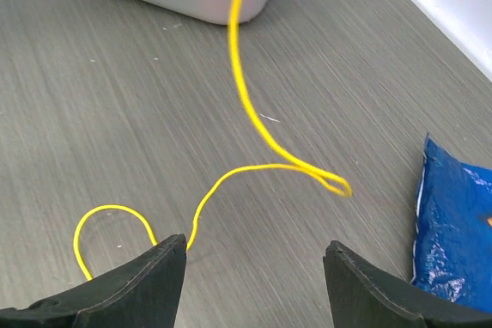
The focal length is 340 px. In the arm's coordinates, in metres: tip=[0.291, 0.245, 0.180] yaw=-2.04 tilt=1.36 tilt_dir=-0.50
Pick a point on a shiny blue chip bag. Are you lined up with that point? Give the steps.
Shiny blue chip bag: pixel (473, 251)
Spot straight below the gripper: (230, 313)
Error right in the picture ~ 0.222 m
Error up in the picture ~ 0.056 m
Picture right, in the arm's axes = (cos(yaw), sin(yaw)) = (cos(-2.04), sin(-2.04)) = (-0.452, -0.892)
Picture up, in the arm's axes = (-sin(yaw), cos(yaw)) = (0.892, -0.452)
Move = error right * picture right + error up * picture up = 0.222 * (-0.452, -0.892) + 0.056 * (0.892, -0.452) = (-0.050, -0.223) m
Target = tip + move = (0.291, 0.245) + (-0.050, -0.223) = (0.241, 0.022) m
Length of the move = sqrt((-0.050)**2 + (-0.223)**2) = 0.229 m
Lined up (within 0.02 m)? 0.229 >= 0.02, so no
